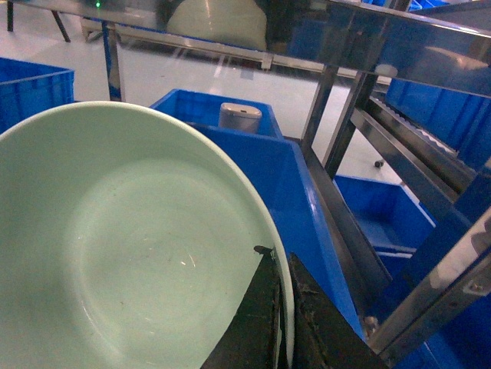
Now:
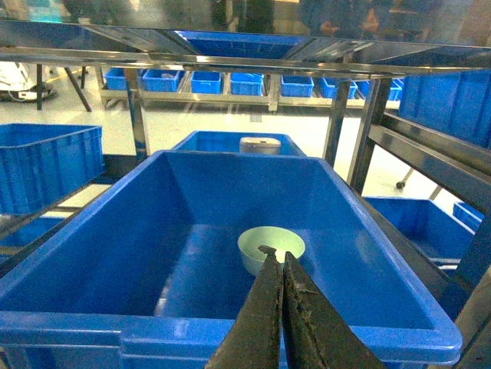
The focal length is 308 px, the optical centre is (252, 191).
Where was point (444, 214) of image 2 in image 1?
[411, 202]
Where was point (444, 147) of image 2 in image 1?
[416, 146]
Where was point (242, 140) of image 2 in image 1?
[223, 106]
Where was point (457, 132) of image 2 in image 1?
[435, 129]
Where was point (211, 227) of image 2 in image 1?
hidden
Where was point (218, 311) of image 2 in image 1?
hidden
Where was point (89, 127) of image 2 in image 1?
[60, 69]
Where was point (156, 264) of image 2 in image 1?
hidden
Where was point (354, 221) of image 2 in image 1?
[309, 220]
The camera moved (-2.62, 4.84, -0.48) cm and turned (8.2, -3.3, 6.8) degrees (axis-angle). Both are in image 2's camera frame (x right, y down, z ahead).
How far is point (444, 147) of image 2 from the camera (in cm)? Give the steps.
Match in image 1: (416, 146)
Lens distortion: small
Corrected for the turn = (416, 146) rotated by (-8.2, 3.3, -6.8) degrees = (433, 169)
Shift in y = 169 - 147 = 22 px
Pixels from centre = 169 - 191 = -22 px
Depth = (focal length * move down - pixels from centre * move ahead) / shift = (308 * 4.84 - (-22) * (-0.48)) / 22 = (1490.72 - 10.56) / 22 = 1480.16 / 22 = 67.3 cm
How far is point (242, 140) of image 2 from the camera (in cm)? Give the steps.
Match in image 1: (223, 106)
Lens distortion: small
Corrected for the turn = (223, 106) rotated by (-8.2, 3.3, -6.8) degrees = (234, 155)
Shift in y = 155 - 140 = 15 px
Pixels from centre = 155 - 191 = -36 px
Depth = (focal length * move down - pixels from centre * move ahead) / shift = (308 * 4.84 - (-36) * (-0.48)) / 15 = (1490.72 - 17.28) / 15 = 1473.44 / 15 = 98.2 cm
